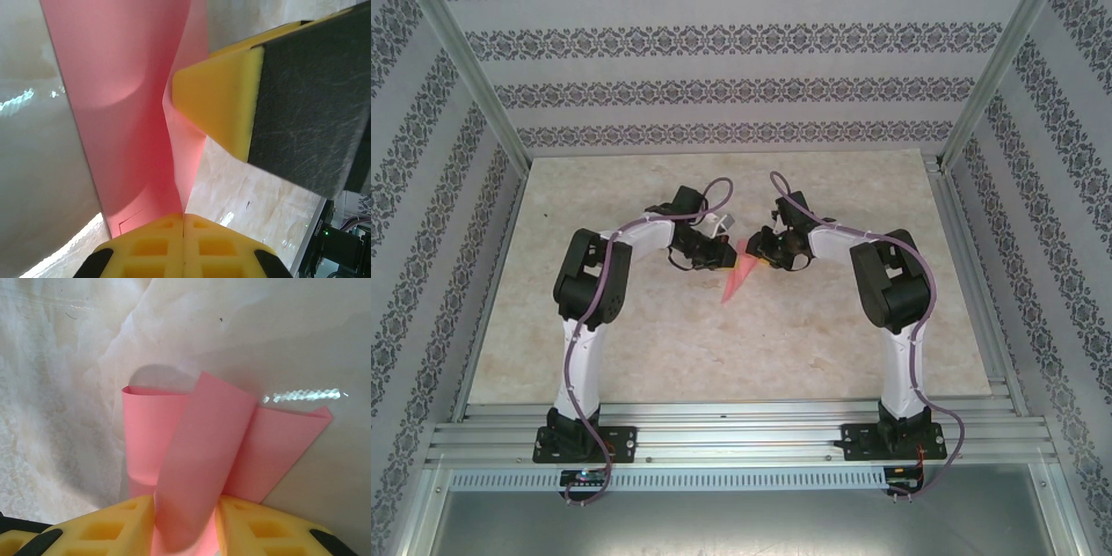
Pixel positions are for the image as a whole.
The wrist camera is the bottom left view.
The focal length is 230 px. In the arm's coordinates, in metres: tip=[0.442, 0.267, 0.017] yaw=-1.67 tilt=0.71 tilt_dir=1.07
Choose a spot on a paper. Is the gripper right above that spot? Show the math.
Paper: pixel (203, 446)
Where the gripper would land: (187, 505)
Gap right in the picture ≈ 0.011 m
Gap up in the picture ≈ 0.028 m
Picture right, in the arm's axes = (cos(yaw), sin(yaw)) = (cos(-1.67), sin(-1.67)) = (-0.099, -0.995)
Picture up, in the arm's axes = (-sin(yaw), cos(yaw)) = (0.995, -0.099)
Move = gap right × picture right + gap up × picture up = 0.011 × (-0.099, -0.995) + 0.028 × (0.995, -0.099) = (0.027, -0.014) m
Goal = tip + move = (0.442, 0.267) + (0.027, -0.014) = (0.469, 0.253) m
Distance to move = √(0.027² + (-0.014)²) = 0.030 m
Lined up (within 0.02 m)? 0.030 ≥ 0.02, so no
